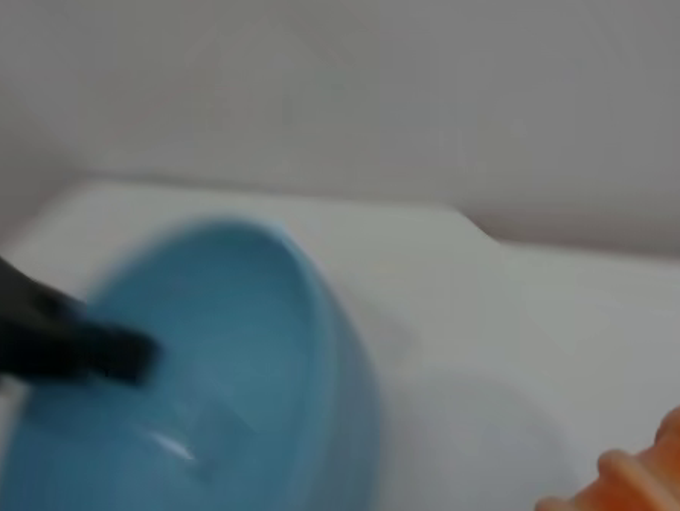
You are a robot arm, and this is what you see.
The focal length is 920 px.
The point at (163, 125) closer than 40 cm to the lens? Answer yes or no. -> no
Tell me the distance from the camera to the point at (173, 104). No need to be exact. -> 63 cm
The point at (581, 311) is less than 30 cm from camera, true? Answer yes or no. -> no
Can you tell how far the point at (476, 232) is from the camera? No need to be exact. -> 51 cm
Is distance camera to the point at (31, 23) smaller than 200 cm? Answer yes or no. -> yes
